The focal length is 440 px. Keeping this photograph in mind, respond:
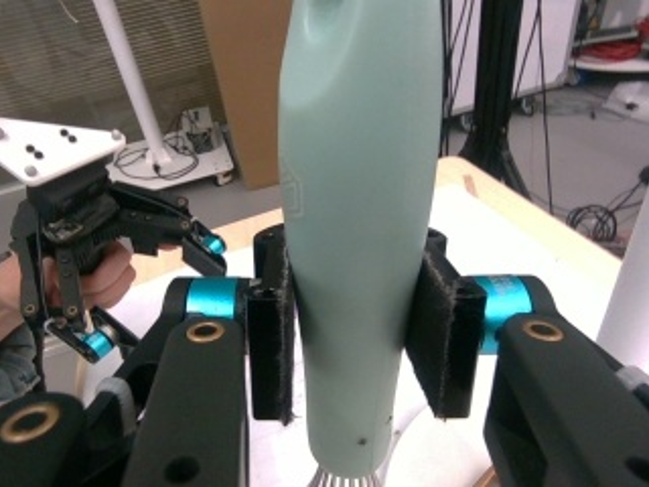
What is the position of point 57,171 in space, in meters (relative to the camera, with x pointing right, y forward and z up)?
(-0.159, 0.252, 0.043)

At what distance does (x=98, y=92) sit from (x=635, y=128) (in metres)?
2.588

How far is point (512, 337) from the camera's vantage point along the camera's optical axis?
0.068 metres

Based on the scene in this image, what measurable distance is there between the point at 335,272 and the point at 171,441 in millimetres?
43

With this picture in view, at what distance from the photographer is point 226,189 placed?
201.4 cm

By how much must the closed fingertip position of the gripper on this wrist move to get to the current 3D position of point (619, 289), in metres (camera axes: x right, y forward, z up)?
(0.102, 0.048, -0.010)

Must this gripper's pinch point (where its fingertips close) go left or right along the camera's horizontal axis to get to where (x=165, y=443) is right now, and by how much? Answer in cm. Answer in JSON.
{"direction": "left", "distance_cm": 2.0}

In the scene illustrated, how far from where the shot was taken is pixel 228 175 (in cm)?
203.3

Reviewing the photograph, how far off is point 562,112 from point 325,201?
8.384 ft

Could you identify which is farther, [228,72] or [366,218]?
[228,72]

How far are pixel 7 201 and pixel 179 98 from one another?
3.468ft

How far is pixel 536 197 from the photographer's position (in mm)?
1703

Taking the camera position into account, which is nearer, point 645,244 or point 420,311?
point 420,311

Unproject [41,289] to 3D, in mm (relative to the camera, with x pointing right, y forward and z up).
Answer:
(-173, 260, -28)

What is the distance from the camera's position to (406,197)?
0.246ft

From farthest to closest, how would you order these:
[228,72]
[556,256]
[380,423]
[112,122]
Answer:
[112,122] → [228,72] → [556,256] → [380,423]

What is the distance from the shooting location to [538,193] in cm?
172.8

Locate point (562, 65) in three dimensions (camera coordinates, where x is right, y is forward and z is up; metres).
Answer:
(1.245, 2.364, 0.930)

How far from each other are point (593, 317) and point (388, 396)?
0.381 meters

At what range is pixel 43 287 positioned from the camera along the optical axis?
26.2 centimetres

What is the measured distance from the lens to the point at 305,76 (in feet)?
0.226

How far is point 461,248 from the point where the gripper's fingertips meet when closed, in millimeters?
431

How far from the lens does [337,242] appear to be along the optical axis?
79 mm

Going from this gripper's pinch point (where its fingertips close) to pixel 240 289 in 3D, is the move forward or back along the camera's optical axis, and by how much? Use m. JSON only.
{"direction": "back", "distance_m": 0.031}

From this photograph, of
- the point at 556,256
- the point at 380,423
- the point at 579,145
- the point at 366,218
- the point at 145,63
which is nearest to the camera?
the point at 366,218

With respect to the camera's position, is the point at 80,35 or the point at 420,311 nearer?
the point at 420,311

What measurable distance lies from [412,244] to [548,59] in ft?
8.719
